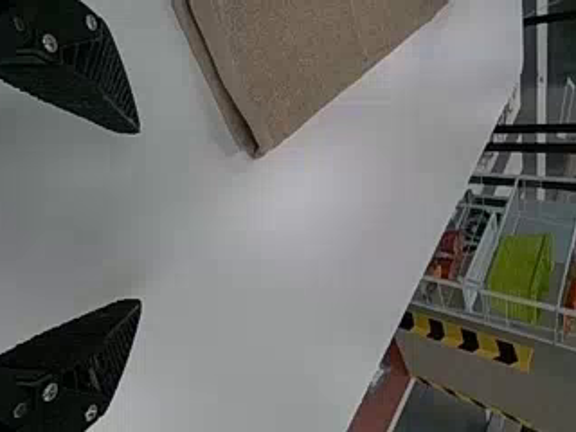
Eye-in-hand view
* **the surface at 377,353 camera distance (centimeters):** 57.1
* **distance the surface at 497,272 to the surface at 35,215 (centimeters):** 180.7
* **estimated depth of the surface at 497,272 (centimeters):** 167.2
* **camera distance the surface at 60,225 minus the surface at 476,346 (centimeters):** -194.1
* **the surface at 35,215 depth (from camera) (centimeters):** 21.7
